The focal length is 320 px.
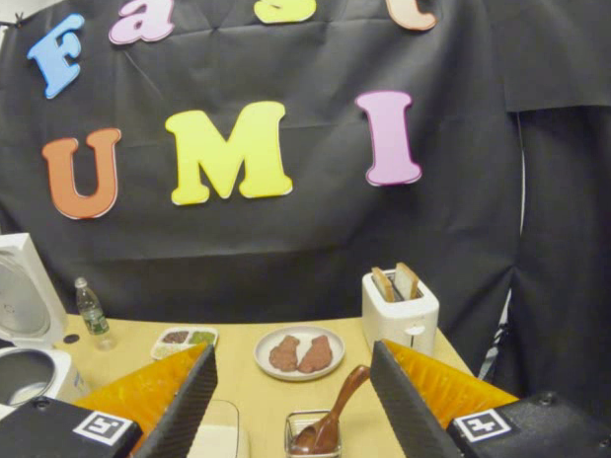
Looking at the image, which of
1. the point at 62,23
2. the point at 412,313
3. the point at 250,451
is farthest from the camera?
the point at 62,23

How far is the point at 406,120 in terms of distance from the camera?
880 mm

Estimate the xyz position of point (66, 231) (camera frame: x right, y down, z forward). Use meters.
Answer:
(-0.787, 0.015, 0.836)

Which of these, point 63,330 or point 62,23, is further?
point 62,23

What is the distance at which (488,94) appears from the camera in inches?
33.48

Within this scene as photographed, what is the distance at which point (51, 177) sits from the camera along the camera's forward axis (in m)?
0.787

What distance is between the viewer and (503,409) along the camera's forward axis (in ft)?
0.219

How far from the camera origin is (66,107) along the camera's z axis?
2.456 feet

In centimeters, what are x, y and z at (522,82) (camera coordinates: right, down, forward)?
(71.7, -52.8, 74.1)

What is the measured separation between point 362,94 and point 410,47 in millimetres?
274

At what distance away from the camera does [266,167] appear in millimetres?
900

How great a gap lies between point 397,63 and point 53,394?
4.052ft

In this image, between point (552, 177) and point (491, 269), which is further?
point (491, 269)

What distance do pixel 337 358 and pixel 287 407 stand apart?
174 mm

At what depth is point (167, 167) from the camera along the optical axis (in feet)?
2.832

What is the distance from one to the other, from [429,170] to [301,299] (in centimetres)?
59.6

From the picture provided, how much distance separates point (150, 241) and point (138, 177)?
226mm

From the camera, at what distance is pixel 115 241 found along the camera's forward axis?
0.874m

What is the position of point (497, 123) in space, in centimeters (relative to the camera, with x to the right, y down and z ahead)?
(65.1, -39.0, 86.8)

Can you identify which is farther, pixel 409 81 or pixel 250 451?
pixel 409 81

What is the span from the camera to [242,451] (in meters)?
0.365

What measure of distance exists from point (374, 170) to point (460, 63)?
544 mm

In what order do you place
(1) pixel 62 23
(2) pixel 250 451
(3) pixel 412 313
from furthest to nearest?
(1) pixel 62 23 > (3) pixel 412 313 > (2) pixel 250 451
